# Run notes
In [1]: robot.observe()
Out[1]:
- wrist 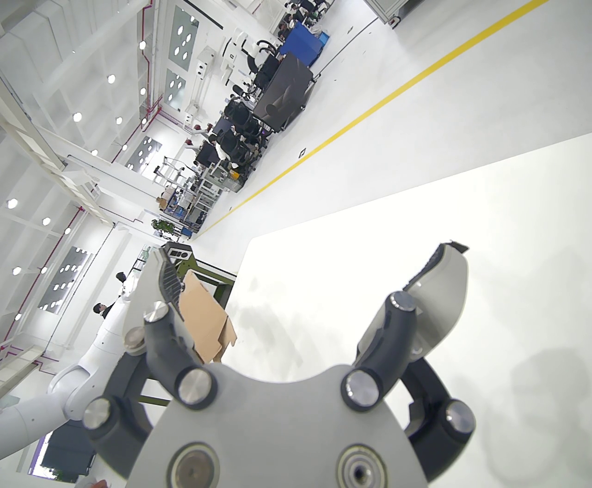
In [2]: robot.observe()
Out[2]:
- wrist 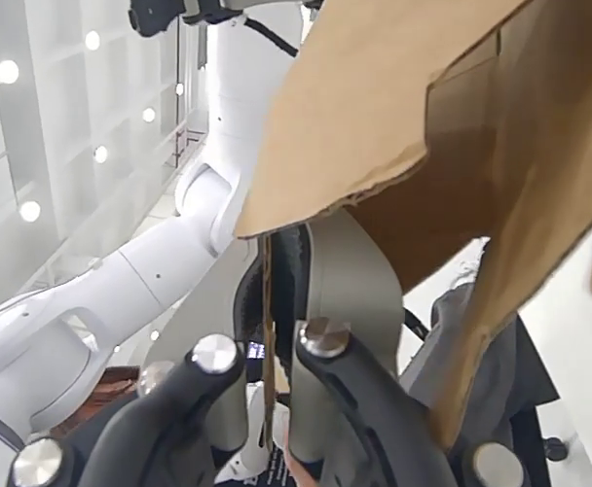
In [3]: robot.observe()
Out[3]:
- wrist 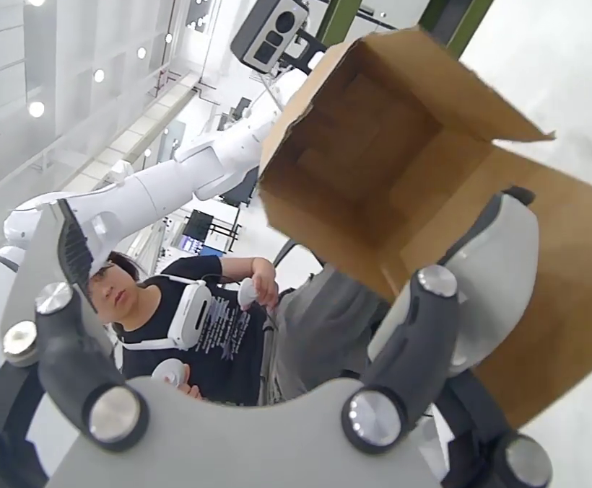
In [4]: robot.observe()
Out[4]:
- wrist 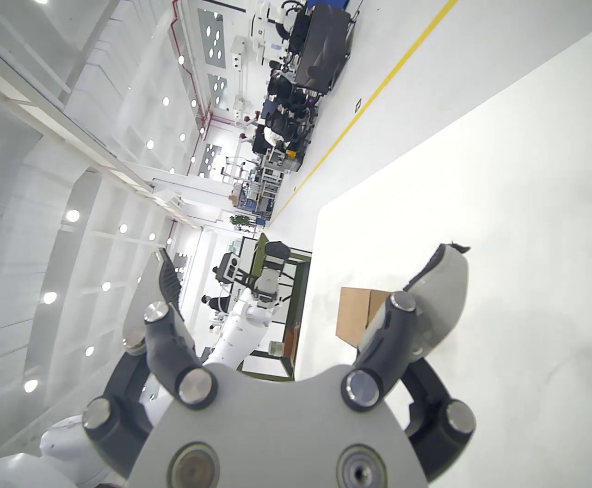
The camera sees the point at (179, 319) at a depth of 3.1 inches.
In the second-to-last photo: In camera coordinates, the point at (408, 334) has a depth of 3.0 inches.
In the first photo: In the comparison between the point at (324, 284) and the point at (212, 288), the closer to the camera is the point at (324, 284).
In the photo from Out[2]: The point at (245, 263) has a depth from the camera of 4.2 inches.
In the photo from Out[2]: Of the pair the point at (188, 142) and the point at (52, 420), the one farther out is the point at (188, 142).
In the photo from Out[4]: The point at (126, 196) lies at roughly 175.4 inches from the camera.
